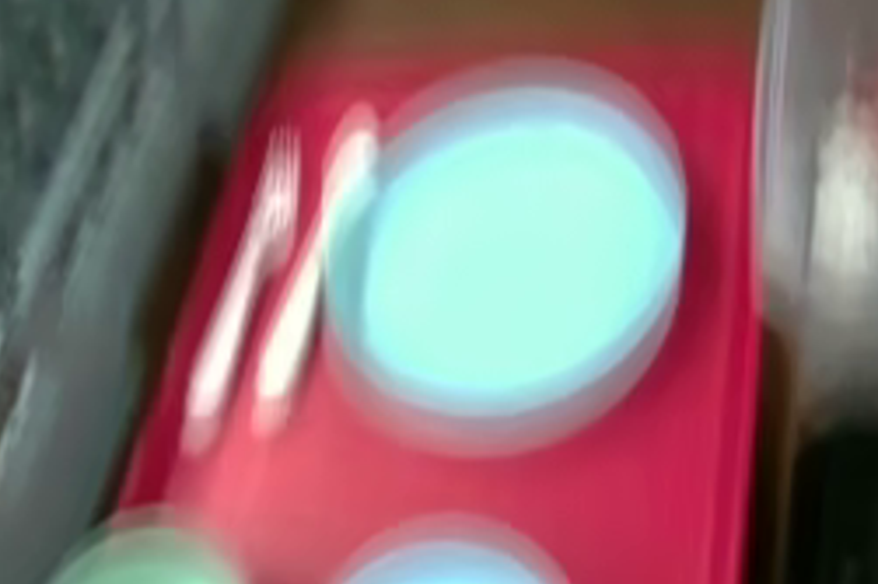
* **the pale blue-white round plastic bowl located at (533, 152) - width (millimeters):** 184
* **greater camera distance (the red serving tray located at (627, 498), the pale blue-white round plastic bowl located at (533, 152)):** pale blue-white round plastic bowl
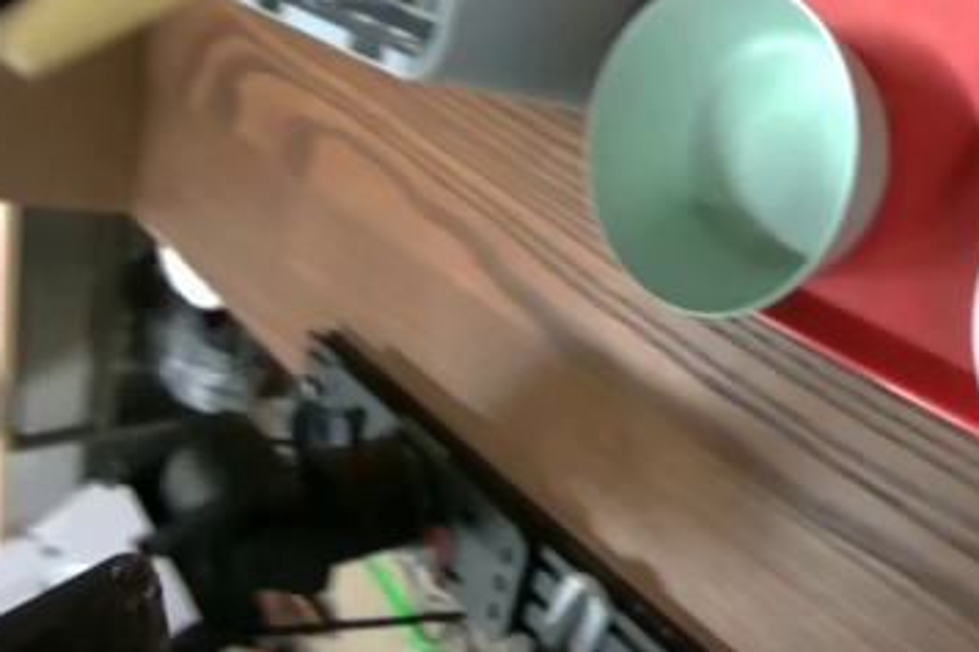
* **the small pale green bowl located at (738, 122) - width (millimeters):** 114
